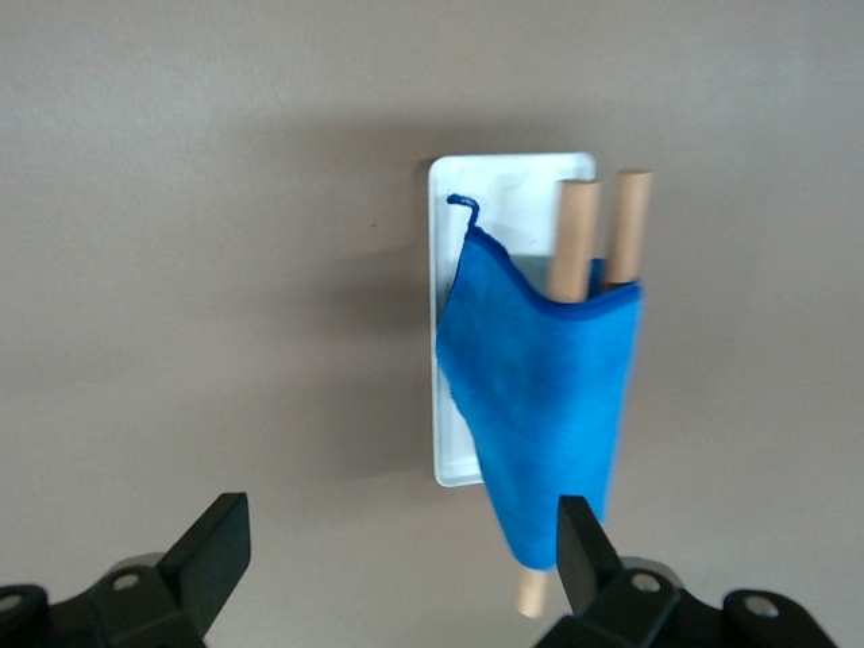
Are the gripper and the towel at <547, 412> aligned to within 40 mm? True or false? False.
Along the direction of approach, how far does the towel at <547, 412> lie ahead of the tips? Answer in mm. 81 mm.
